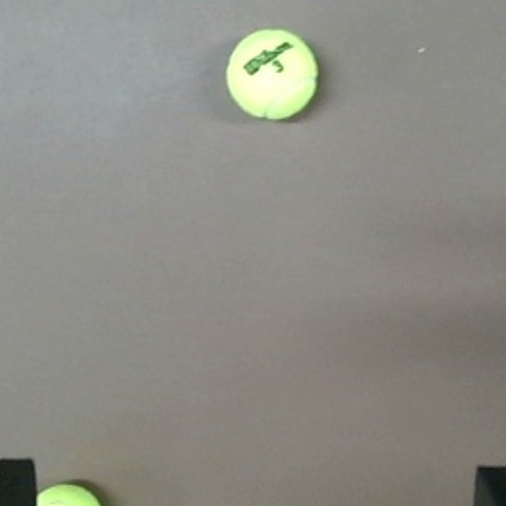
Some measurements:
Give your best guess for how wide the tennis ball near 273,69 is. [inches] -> 2.7 inches.
